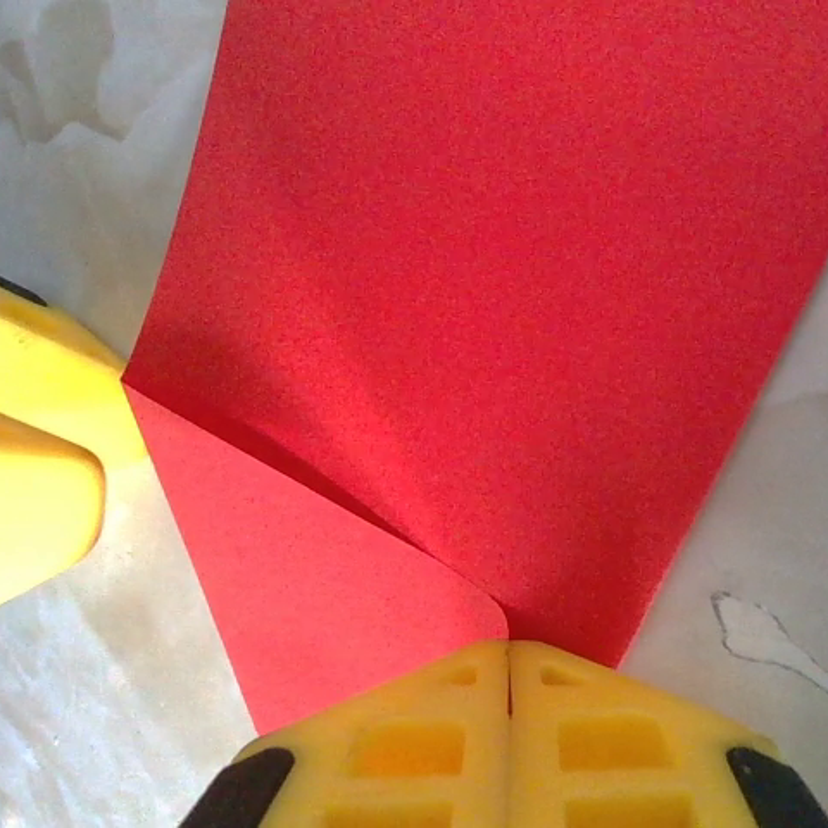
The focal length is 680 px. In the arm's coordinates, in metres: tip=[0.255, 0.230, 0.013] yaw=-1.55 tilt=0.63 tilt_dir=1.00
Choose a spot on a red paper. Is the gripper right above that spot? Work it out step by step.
Red paper: pixel (499, 250)
Going straight down, the gripper lands at: (520, 666)
Offset right in the picture ≈ -0.003 m
Offset up in the picture ≈ 0.058 m
Picture right, in the arm's axes = (cos(yaw), sin(yaw)) = (cos(-1.55), sin(-1.55)) = (0.021, -1.000)
Picture up, in the arm's axes = (-sin(yaw), cos(yaw)) = (1.000, 0.021)
Move = offset right · picture right + offset up · picture up = -0.003 · (0.021, -1.000) + 0.058 · (1.000, 0.021) = (0.058, 0.004) m
Goal = tip + move = (0.255, 0.230) + (0.058, 0.004) = (0.313, 0.234) m
Length of the move = √(0.058² + 0.004²) = 0.058 m
Lined up (within 0.02 m)? 0.058 ≥ 0.02, so no
